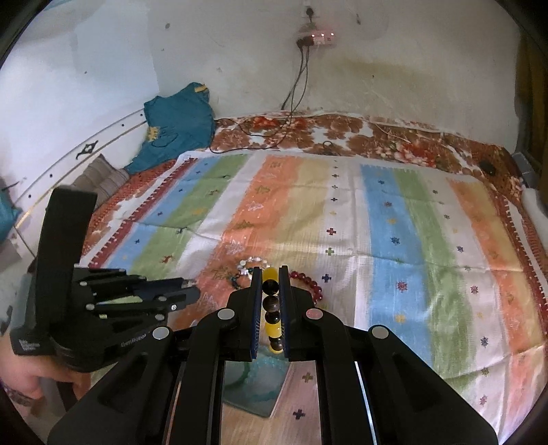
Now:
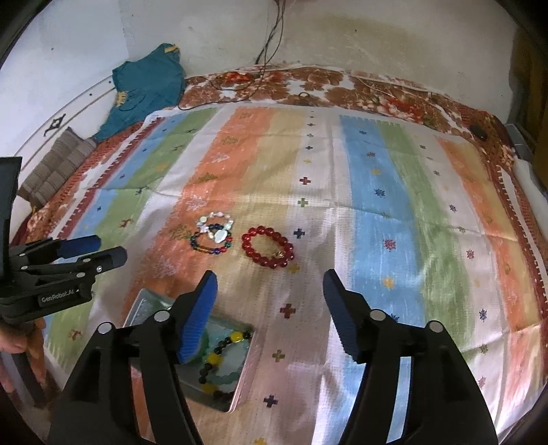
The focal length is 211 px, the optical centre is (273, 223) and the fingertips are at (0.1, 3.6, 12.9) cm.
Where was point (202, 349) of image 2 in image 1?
[245, 373]
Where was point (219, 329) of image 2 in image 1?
[259, 356]
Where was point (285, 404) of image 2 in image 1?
[311, 416]
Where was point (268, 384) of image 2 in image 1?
[297, 400]
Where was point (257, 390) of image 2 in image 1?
[288, 405]
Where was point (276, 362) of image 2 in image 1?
[305, 382]
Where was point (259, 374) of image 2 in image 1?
[290, 392]
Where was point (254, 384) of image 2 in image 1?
[286, 401]
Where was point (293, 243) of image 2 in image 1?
[321, 286]
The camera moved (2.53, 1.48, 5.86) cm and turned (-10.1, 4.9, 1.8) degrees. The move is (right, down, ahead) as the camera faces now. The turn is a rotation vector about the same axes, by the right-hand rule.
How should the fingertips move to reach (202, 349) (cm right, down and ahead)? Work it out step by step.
In image 1: (245, 373)
Lens distortion: too large to triangulate
Estimated depth ≈ 20.8 cm
Right of the camera ≈ -8.4 cm
Down from the camera ≈ 15.0 cm
Offset = (right, down, depth) - fingertips = (-8.4, 15.0, 20.8) - (0.1, 3.6, 12.9) = (-8.5, 11.4, 7.9) cm
Between the fingers? no
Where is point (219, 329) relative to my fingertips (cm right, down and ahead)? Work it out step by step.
In image 1: (259, 356)
Lens distortion: too large to triangulate
Estimated depth ≈ 22.3 cm
Right of the camera ≈ -6.5 cm
Down from the camera ≈ 12.6 cm
Offset = (right, down, depth) - fingertips = (-6.5, 12.6, 22.3) - (0.1, 3.6, 12.9) = (-6.6, 9.0, 9.4) cm
Between the fingers? no
